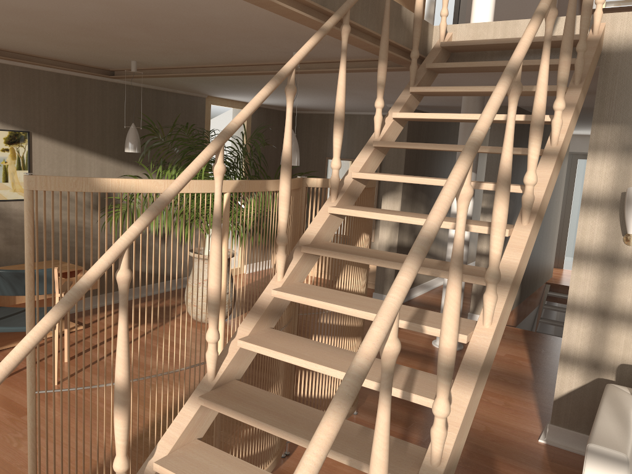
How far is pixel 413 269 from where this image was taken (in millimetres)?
1260

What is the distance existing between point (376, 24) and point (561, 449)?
2.89 metres

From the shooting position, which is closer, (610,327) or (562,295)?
(610,327)

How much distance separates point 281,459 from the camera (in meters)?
3.20

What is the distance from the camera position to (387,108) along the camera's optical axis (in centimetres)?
693

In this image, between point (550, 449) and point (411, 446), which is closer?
point (411, 446)

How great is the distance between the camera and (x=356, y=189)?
2.88 m

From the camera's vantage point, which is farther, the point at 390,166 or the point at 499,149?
the point at 390,166

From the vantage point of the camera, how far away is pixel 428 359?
4.96m

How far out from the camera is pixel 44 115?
5.13 meters

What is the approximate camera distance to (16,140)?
4.93 metres

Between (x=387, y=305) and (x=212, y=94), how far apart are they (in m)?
5.95

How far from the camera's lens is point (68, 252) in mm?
1922

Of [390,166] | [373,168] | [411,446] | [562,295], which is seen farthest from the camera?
[562,295]

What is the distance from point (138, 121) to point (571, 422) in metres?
5.02

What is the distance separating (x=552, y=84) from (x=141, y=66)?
3.62 metres

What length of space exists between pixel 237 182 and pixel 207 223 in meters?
3.31

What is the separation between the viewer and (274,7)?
242cm

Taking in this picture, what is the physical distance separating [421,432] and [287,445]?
95 cm

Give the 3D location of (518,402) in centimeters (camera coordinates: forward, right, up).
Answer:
(419, 155, -126)

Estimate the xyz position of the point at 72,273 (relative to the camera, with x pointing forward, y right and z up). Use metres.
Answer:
(5.15, -2.29, -0.35)

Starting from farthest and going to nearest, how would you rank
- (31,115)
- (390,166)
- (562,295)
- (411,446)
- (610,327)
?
(562,295) → (390,166) → (31,115) → (610,327) → (411,446)

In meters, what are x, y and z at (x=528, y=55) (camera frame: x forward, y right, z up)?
(3.47, 1.34, 1.15)
